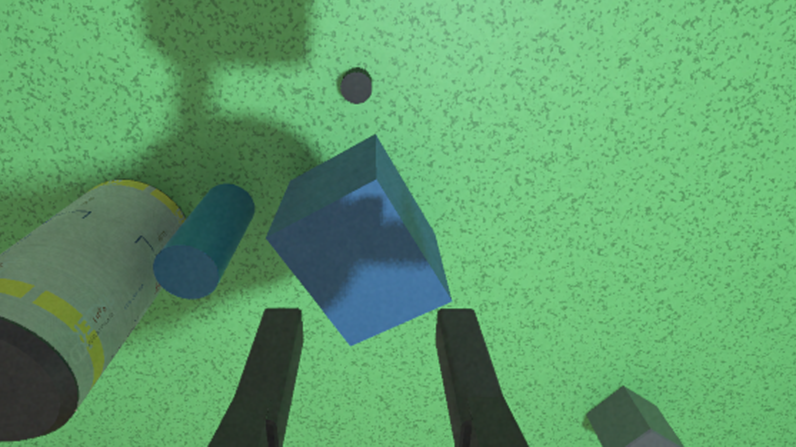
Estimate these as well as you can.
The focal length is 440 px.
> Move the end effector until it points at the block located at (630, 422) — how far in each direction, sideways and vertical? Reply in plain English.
Just 18.1 cm to the right and 19.8 cm down.
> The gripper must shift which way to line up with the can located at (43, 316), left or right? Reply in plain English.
Left, that's it.
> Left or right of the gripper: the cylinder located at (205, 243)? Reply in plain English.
Left, as far as I can tell.
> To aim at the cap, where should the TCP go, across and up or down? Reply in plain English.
Translate 0.7 cm to the left and 3.3 cm up.
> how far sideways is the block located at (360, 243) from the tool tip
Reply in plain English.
I'd say 0.4 cm to the left.
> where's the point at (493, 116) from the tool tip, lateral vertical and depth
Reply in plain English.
About 6.8 cm to the right, 1.3 cm up and 15.5 cm forward.
